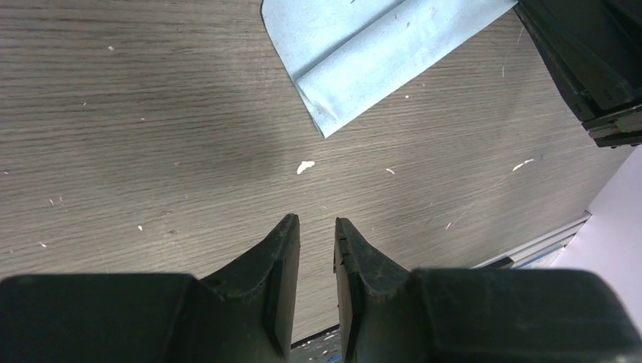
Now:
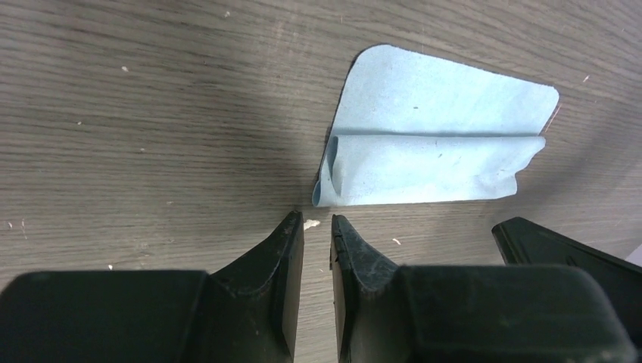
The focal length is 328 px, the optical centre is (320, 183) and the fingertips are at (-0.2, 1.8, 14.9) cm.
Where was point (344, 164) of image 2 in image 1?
[321, 98]
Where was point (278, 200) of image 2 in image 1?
[272, 147]
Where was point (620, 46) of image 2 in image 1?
out of view
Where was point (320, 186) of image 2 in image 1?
[315, 121]
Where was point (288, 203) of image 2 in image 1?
[282, 148]
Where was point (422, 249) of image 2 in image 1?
[417, 175]
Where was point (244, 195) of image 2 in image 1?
[240, 147]
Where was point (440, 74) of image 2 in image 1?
out of view
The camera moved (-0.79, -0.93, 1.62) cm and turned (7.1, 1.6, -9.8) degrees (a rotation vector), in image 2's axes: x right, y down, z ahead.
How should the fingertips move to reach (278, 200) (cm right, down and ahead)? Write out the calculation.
In image 1: (272, 147)
Lens distortion: small
With the camera's turn undone = (272, 147) rotated by (-7.1, -1.6, 9.8) degrees = (266, 179)
Shift in y = 179 - 200 = -21 px
Pixels from centre = 179 - 183 = -4 px
Depth = (focal length * move down - pixels from centre * move ahead) / shift = (328 * (-0.93) - (-4) * 1.62) / (-21) = (-305.04 - (-6.48)) / (-21) = -298.56 / (-21) = 14.2 cm
Right of the camera = (x - centre x) * depth / focal length = (278 - 320) * 14.2 / 328 = -1.8 cm
Down from the camera = (y - centre y) * depth / focal length = (200 - 183) * 14.2 / 328 = 0.7 cm
From the fingertips = (right, down, depth) - fingertips = (-1.8, 0.7, 14.2) - (-0.2, 1.8, 14.9) = (-1.6, -1.1, -0.7) cm
If I closed now, would that point be between the fingertips? maybe
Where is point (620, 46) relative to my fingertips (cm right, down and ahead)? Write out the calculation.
In image 1: out of view, so can't triangulate
Depth by eye ~ 17.3 cm
Right of the camera ~ 16.0 cm
Down from the camera ~ -7.3 cm
From the fingertips = (right, down, depth) - fingertips = (16.0, -7.3, 17.3) - (-0.2, 1.8, 14.9) = (16.2, -9.1, 2.4) cm
If I closed now, would that point be between the fingertips? no
